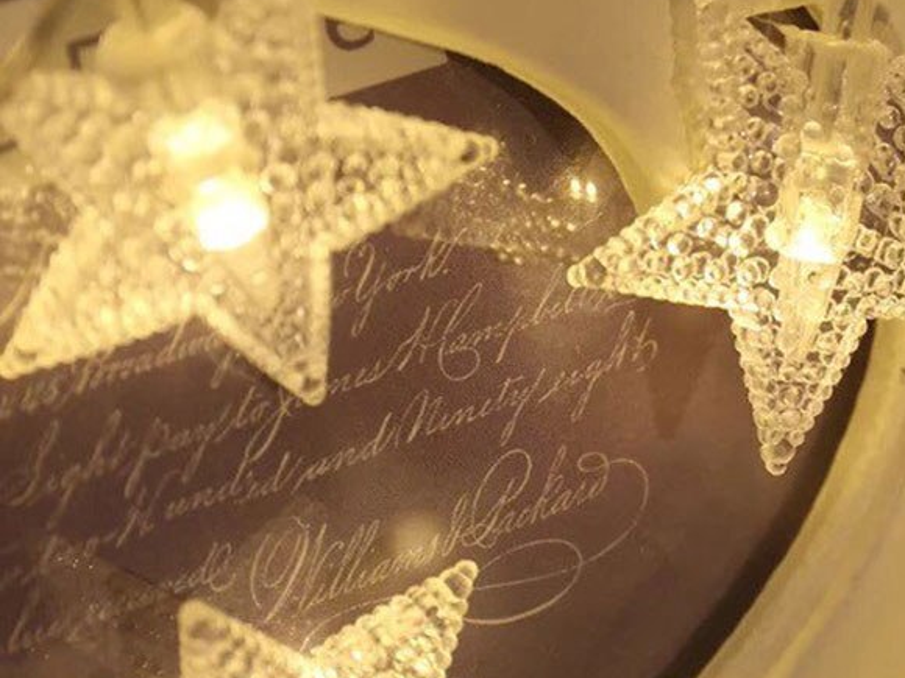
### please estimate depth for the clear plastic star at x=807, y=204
Approx. 26.2 cm

